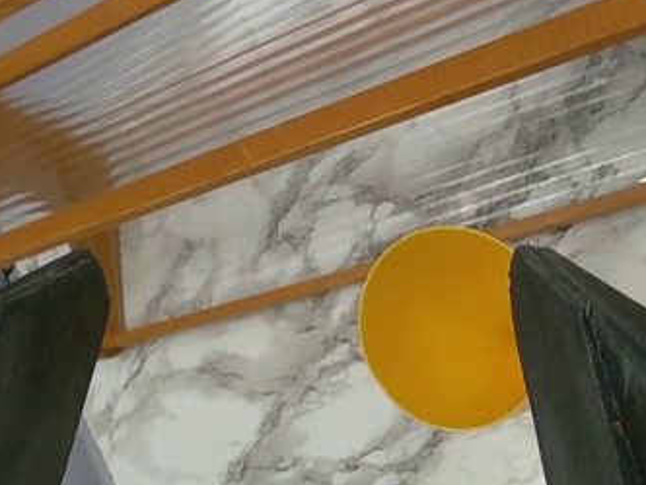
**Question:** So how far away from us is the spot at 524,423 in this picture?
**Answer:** 0.456 m

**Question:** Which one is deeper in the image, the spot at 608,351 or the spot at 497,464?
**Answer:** the spot at 497,464

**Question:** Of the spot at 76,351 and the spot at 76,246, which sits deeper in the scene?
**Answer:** the spot at 76,246

